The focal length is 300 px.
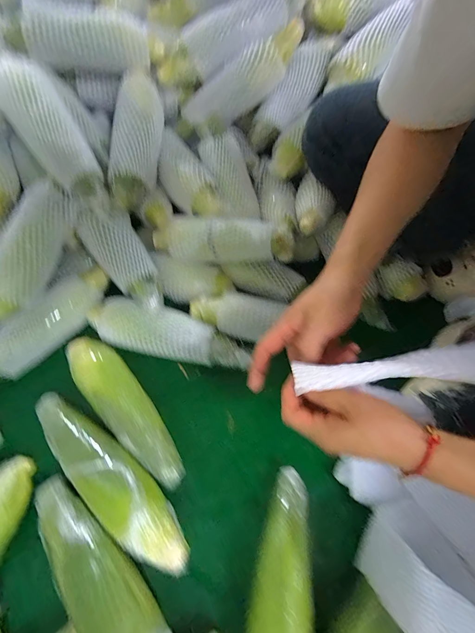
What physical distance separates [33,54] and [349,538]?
0.783 metres

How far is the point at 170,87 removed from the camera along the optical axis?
1.688 ft

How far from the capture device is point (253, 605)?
31.1 centimetres

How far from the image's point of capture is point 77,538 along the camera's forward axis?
32.5 centimetres

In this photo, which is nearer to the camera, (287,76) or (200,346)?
(200,346)

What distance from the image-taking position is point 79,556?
1.033 ft

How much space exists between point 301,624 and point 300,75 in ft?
2.553

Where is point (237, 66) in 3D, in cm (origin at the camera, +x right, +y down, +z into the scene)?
(0.0, -41.6, 49.2)

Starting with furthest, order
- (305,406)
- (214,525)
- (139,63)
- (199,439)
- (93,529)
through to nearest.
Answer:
(139,63) → (199,439) → (214,525) → (93,529) → (305,406)

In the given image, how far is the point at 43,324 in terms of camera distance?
1.458 ft

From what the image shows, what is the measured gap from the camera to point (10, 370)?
0.427 m

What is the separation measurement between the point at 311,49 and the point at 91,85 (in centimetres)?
39.2

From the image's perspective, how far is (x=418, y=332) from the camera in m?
0.548

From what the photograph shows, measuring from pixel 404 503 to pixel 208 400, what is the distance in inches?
11.16

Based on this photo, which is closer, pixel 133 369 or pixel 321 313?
pixel 321 313

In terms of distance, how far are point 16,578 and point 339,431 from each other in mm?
397

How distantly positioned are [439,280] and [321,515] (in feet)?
1.460

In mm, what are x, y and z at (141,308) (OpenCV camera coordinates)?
(-145, -12, 446)

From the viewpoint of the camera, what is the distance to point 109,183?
455 mm

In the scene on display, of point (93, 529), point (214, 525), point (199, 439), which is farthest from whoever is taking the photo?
point (199, 439)

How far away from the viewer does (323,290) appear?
296 mm

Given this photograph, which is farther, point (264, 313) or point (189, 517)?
point (264, 313)

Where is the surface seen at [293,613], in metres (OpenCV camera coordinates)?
(0.056, 0.298, 0.296)
